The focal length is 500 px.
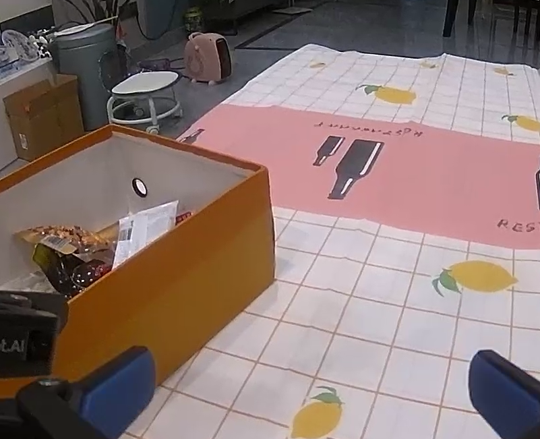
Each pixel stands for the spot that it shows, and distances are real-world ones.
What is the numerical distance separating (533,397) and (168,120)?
1.909 metres

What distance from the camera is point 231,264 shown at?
1.307 feet

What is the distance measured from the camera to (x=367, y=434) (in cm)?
31.8

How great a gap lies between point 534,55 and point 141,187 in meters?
3.001

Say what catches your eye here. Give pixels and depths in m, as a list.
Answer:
- cloth (423, 264): 0.468 m
- box (187, 278): 0.357 m

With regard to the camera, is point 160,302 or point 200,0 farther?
point 200,0

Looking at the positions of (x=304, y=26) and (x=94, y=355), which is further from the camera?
(x=304, y=26)

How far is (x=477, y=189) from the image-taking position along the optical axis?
0.579 m

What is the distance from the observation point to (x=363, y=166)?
64.4 centimetres

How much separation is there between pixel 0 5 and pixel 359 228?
196.0 centimetres

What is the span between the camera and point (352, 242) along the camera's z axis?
0.505 m

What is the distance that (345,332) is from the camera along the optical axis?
15.82 inches

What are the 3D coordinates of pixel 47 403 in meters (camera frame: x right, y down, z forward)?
(-0.039, 0.031, 0.078)

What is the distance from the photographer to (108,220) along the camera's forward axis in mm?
544

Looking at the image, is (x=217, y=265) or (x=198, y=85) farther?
(x=198, y=85)

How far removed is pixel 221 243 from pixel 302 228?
169 millimetres

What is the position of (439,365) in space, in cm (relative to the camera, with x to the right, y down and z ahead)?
(12.9, 11.2, 36.1)

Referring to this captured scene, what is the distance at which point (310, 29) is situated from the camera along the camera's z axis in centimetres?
328.6
